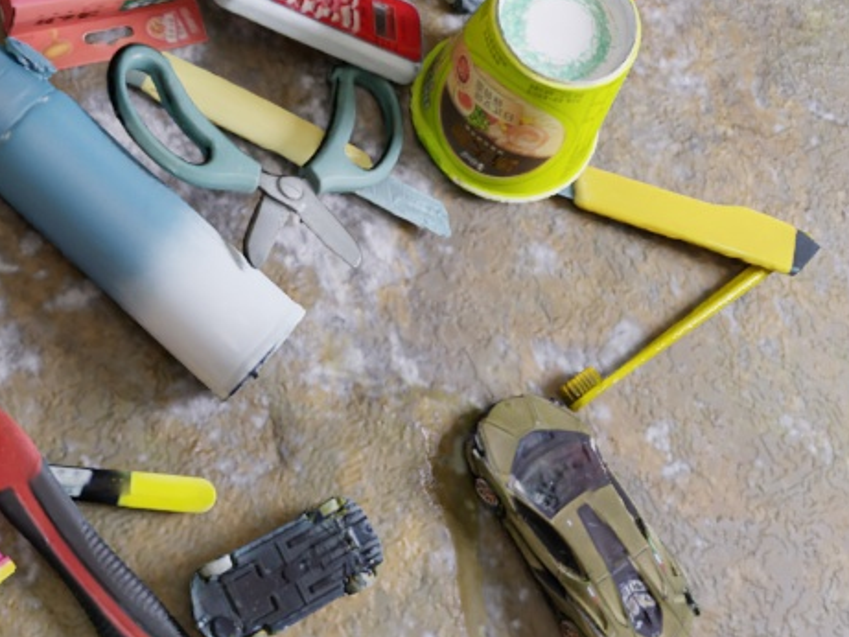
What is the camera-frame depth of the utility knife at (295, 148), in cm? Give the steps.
Edges: (139, 78), (450, 229)
Real span across the line of sight ≈ 19.2 cm
Span in the image = √((450 − 139)² + (229 − 78)²) = 346 px
Focal length ≈ 1690 px
Depth = focal length × real span ÷ span in the image = 1690 × 19.2 ÷ 346 = 93.8 cm
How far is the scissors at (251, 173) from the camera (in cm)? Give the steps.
Edges: (117, 117), (401, 117)
Real span across the line of sight ≈ 15.3 cm
Span in the image = 401 − 117 = 284 px
Depth = focal length × real span ÷ span in the image = 1690 × 15.3 ÷ 284 = 91.0 cm
